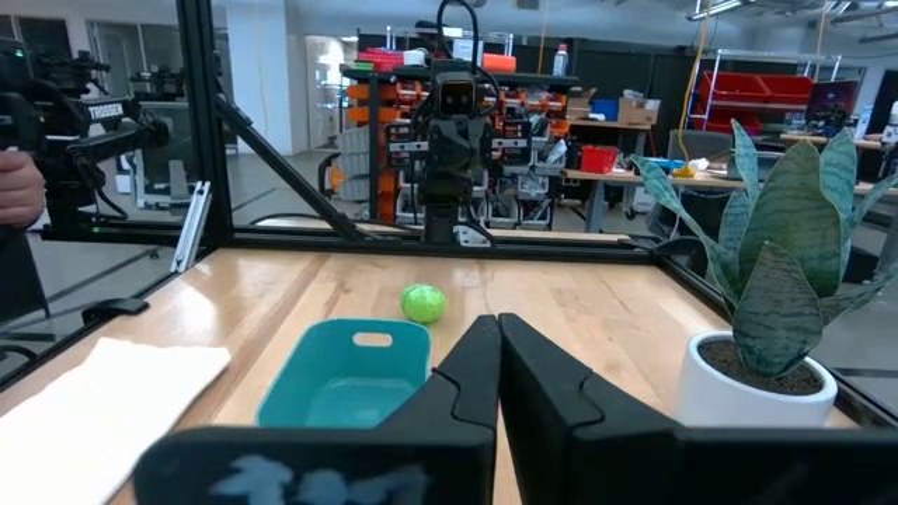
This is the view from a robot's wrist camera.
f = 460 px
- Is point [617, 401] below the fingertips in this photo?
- Yes
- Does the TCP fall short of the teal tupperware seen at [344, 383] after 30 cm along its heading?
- No
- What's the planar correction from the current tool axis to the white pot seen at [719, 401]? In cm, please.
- Right 17.6 cm; down 15.6 cm
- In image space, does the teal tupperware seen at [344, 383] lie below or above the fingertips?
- Below
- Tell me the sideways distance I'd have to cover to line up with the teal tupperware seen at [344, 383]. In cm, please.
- Left 10.5 cm
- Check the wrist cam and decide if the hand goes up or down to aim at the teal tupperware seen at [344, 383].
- Down
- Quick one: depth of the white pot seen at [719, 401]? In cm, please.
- 32.0 cm
